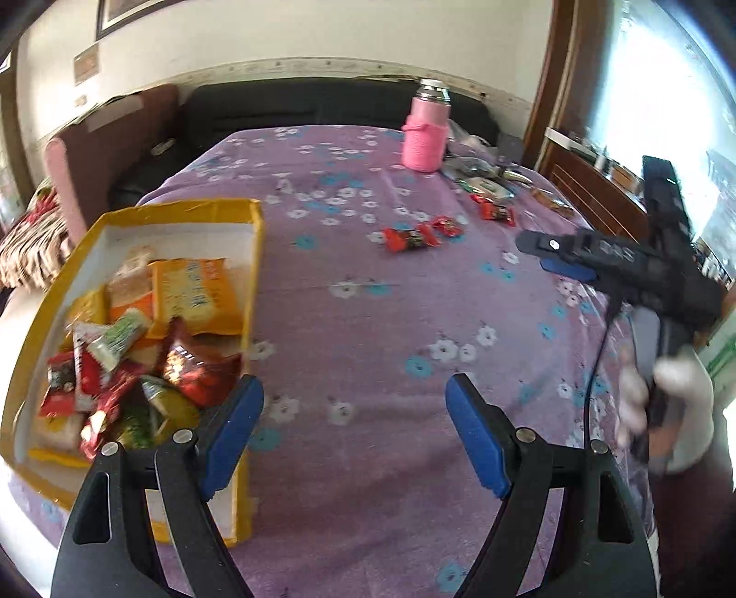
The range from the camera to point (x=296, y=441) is 14.2 centimetres.
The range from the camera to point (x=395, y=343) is 19.7 centimetres.
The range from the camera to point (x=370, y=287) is 23.2 centimetres.
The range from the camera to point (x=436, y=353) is 19.3 centimetres.
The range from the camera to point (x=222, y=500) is 10.9 centimetres.
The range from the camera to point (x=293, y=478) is 12.7 centimetres.
